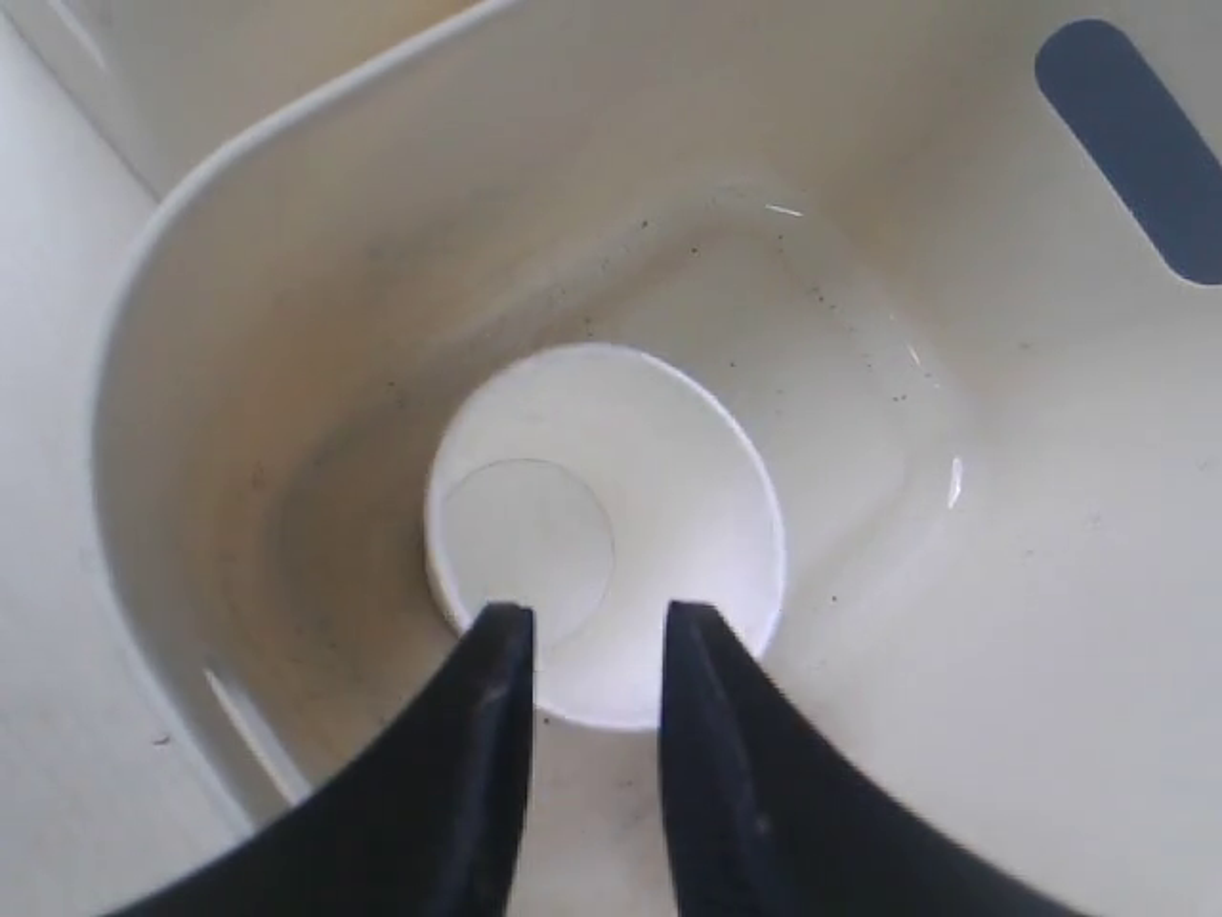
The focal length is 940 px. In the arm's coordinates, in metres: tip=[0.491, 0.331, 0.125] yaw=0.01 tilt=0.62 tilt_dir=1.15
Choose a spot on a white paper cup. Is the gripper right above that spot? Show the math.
White paper cup: at (608, 537)
Going straight down, the gripper lands at: (445, 637)
Gap right in the picture ≈ 0.040 m
Gap up in the picture ≈ 0.027 m
Picture right, in the arm's axes = (cos(yaw), sin(yaw)) = (cos(0.01), sin(0.01)) = (1.000, 0.010)
Picture up, in the arm's axes = (-sin(yaw), cos(yaw)) = (-0.010, 1.000)
Move = gap right · picture right + gap up · picture up = 0.040 · (1.000, 0.010) + 0.027 · (-0.010, 1.000) = (0.040, 0.027) m
Goal = tip + move = (0.491, 0.331) + (0.040, 0.027) = (0.531, 0.358) m
Distance to move = √(0.040² + 0.027²) = 0.048 m
Lined up (within 0.02 m)? 0.048 ≥ 0.02, so no
